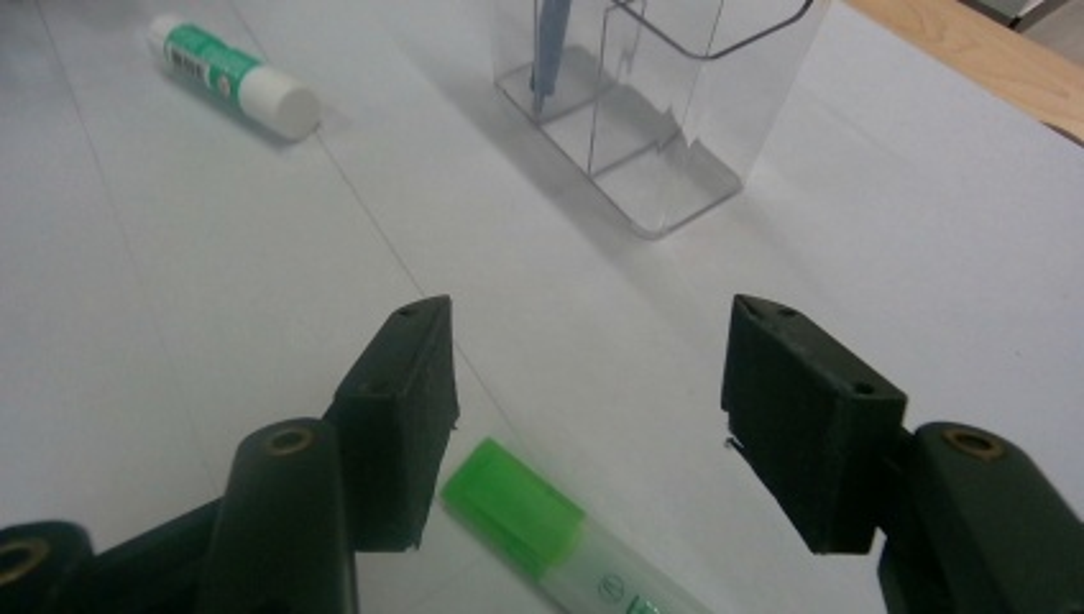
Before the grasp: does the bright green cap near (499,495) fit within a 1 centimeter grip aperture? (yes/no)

no

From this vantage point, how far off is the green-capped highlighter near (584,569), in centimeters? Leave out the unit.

15.6

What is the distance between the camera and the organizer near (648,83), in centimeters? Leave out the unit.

18.0

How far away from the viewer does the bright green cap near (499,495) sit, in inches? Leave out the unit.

6.5

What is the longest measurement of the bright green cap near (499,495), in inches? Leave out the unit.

1.6

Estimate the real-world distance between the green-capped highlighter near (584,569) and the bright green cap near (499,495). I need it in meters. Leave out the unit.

0.032

